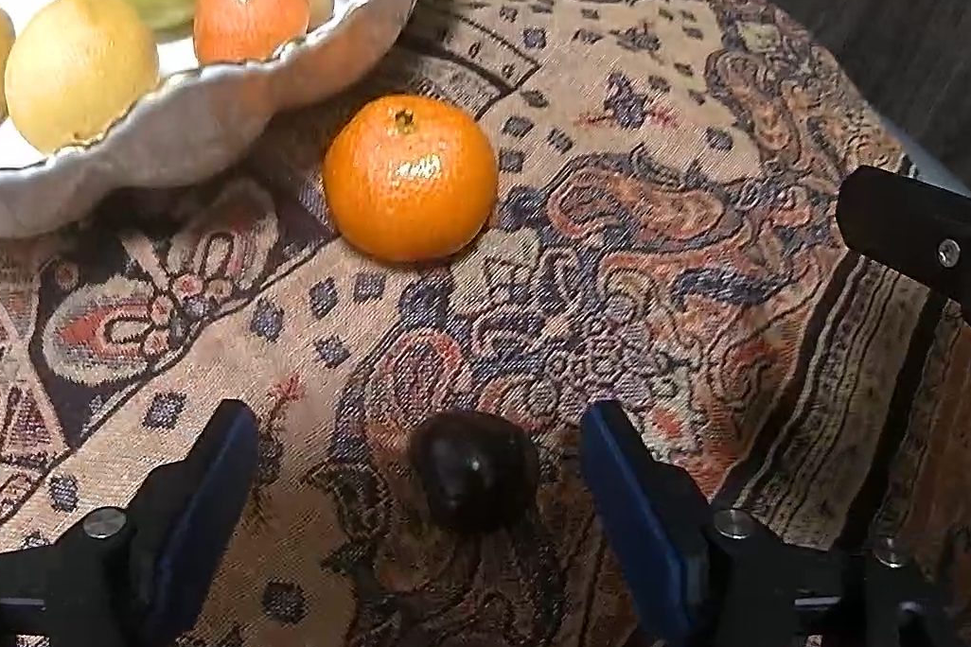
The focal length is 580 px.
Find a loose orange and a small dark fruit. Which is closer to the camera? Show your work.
Loose orange: at (412, 178), depth ≈ 14.2 cm
Small dark fruit: at (473, 482), depth ≈ 11.2 cm
Depths: 11.2 < 14.2
Answer: small dark fruit
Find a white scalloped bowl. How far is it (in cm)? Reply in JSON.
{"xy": [199, 142], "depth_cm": 13.1}
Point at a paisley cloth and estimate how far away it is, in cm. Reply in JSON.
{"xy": [662, 145], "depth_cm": 19.0}
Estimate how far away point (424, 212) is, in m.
0.144
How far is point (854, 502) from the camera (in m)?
0.119
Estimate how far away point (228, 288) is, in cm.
15.7
